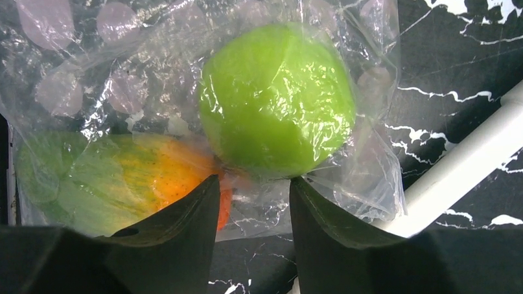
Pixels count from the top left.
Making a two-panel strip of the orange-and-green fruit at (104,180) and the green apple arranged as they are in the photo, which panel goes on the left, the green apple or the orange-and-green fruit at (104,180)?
The orange-and-green fruit.

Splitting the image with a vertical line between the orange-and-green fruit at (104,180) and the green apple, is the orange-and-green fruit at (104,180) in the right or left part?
Left.

